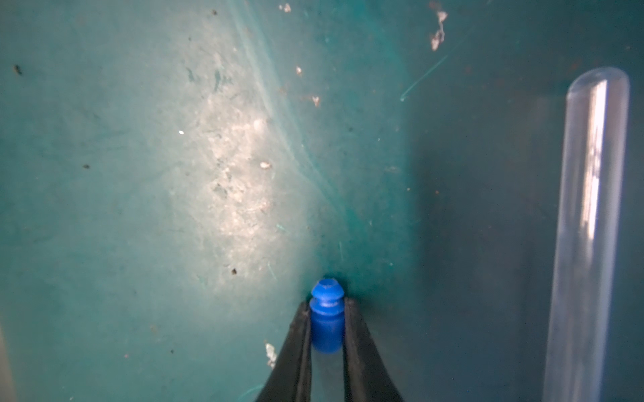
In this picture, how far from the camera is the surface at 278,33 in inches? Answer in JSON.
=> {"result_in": 3.3}
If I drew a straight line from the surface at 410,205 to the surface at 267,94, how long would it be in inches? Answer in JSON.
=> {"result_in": 2.7}
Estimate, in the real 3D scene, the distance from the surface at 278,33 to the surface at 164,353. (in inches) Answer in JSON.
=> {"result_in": 5.3}
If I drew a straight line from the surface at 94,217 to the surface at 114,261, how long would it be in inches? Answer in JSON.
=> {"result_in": 0.8}
